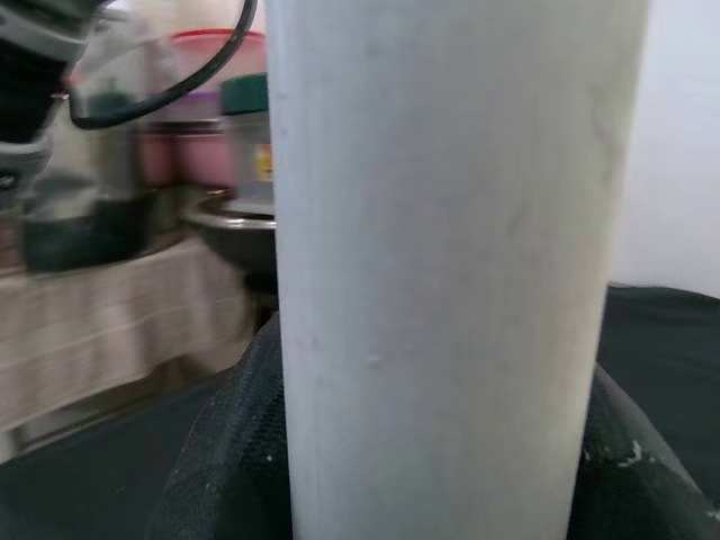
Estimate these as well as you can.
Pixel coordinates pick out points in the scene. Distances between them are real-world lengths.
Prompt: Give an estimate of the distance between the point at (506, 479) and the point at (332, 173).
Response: 4.4 cm

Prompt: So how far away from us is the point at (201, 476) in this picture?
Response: 5.7 cm

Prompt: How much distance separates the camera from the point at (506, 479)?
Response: 5.8 cm

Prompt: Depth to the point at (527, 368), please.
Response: 5.7 cm

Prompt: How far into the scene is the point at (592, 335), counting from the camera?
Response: 6.2 cm

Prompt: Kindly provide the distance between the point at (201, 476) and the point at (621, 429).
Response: 5.7 cm

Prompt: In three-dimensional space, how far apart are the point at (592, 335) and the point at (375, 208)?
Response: 3.5 cm

